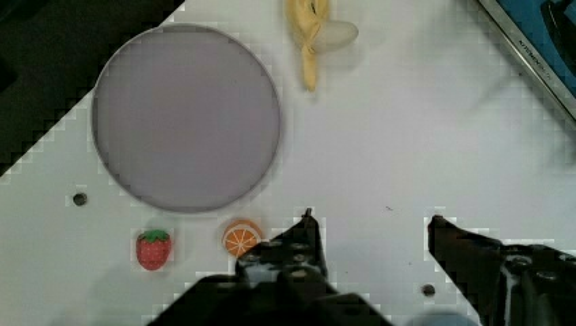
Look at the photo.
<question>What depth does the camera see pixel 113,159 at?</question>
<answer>About 51.8 cm from the camera.</answer>
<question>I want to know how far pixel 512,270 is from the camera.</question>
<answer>I'd say 12.0 cm.</answer>
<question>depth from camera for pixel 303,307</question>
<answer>Estimated at 8.9 cm.</answer>
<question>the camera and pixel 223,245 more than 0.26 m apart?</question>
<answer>Yes</answer>
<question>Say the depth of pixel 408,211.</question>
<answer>Estimated at 54.8 cm.</answer>
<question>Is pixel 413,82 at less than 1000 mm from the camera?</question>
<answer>Yes</answer>
